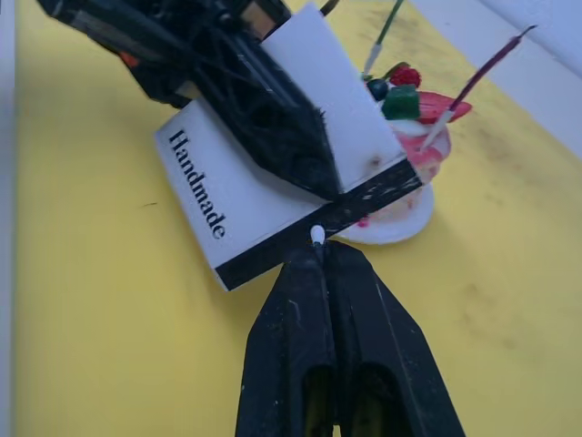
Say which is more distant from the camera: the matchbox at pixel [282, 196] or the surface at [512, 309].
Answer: surface at [512, 309]
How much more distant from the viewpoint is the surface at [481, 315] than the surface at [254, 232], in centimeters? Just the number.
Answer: 8.8
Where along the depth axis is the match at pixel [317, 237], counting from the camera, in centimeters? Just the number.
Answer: 10.8
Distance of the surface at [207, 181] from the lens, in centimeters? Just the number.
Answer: 14.9
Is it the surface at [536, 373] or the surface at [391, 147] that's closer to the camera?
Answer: surface at [391, 147]
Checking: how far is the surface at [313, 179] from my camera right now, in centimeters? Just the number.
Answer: 12.5
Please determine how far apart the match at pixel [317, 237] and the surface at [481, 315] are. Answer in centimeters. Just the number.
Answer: 17.6
